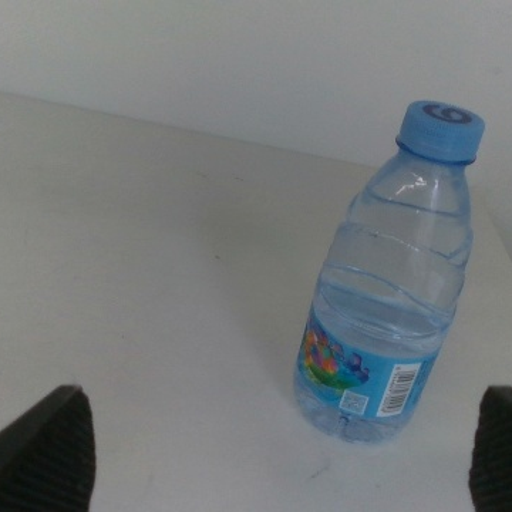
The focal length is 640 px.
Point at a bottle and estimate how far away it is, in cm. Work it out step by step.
Pixel: (388, 286)
Edge pixels: (330, 247), (458, 294)
Apparent size = √((458 − 330)² + (294 − 247)²) = 136 px
Physical size ≈ 5.9 cm
Depth = focal length × physical size / apparent size = 640 × 5.9 / 136 = 27.8 cm
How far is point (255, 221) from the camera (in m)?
0.492
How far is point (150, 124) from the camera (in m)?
0.607
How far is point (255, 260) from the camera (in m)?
0.446
